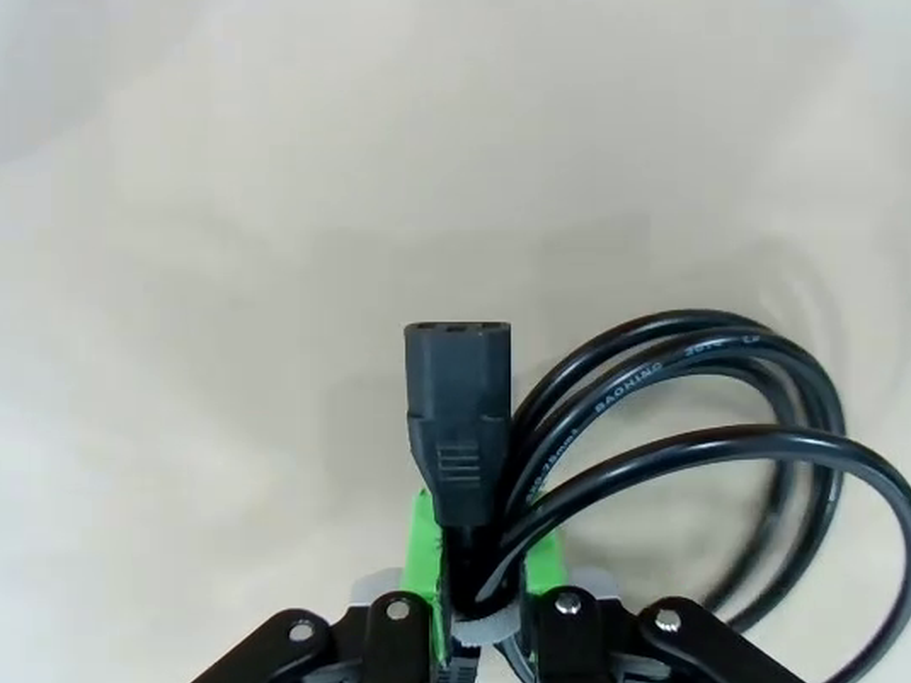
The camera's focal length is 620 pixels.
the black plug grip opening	21 mm
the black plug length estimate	44 mm
